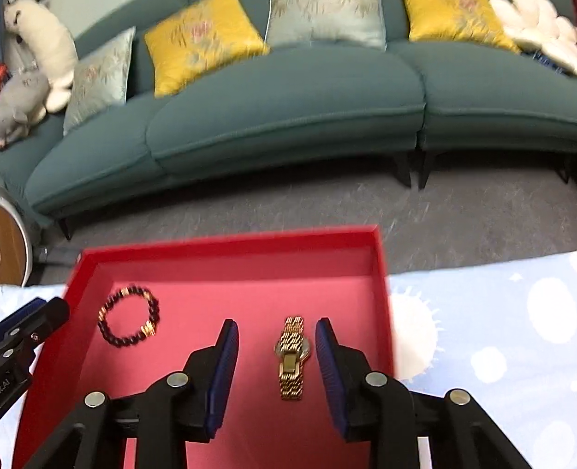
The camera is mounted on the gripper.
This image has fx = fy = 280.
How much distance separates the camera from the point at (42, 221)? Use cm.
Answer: 89.4 centimeters
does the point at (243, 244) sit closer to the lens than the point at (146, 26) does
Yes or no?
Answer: yes
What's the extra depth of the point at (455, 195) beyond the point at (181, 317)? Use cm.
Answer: 55.6 centimeters
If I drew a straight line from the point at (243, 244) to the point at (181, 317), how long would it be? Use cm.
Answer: 8.0 centimeters
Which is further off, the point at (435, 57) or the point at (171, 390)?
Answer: the point at (435, 57)
